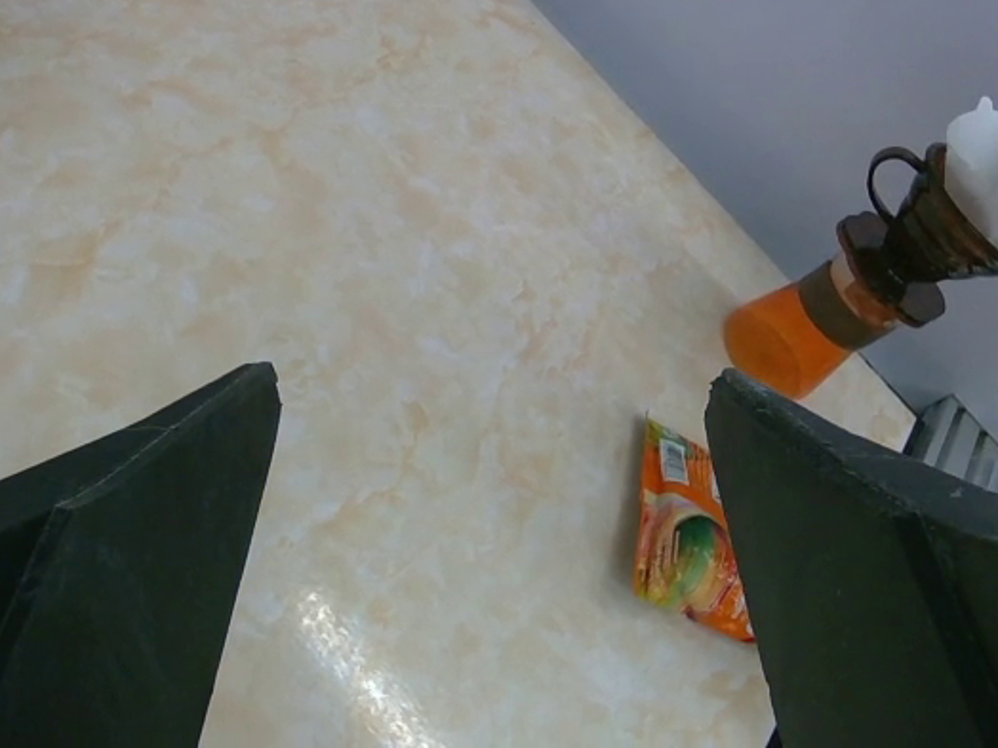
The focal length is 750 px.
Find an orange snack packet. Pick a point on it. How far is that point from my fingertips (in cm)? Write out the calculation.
Where the fingertips would meet: pixel (486, 388), depth ≈ 14.9 cm
Orange snack packet: pixel (686, 568), depth ≈ 43.0 cm
Forward = object depth - fingertip depth = 43.0 - 14.9 = 28.1 cm
Right of the fingertips ≈ 11.8 cm
Down from the fingertips ≈ 14.1 cm
Total distance = √(forward² + right² + down²) = √(28.1² + 11.8² + 14.1²) = 33.6 cm
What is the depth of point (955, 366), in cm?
72.1
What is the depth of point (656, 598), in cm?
42.2
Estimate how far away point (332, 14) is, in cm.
60.6
